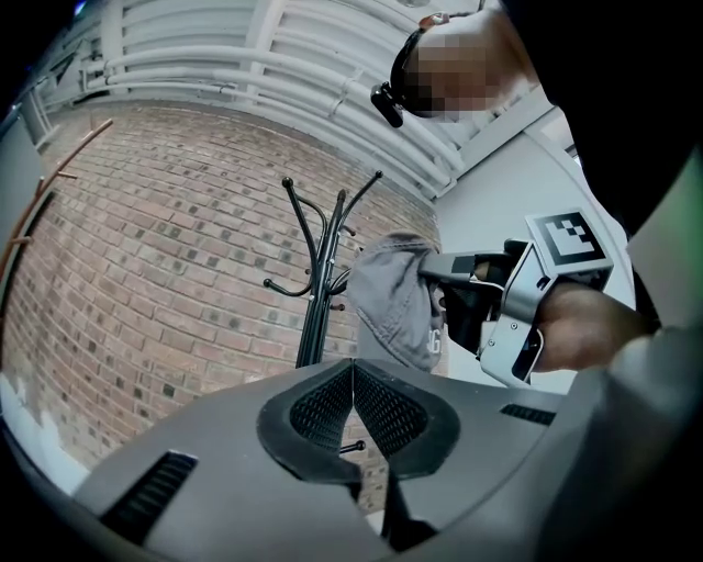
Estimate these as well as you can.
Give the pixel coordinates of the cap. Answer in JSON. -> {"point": [401, 295]}
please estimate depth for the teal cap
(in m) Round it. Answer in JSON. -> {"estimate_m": null}
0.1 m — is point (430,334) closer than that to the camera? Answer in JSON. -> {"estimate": false}
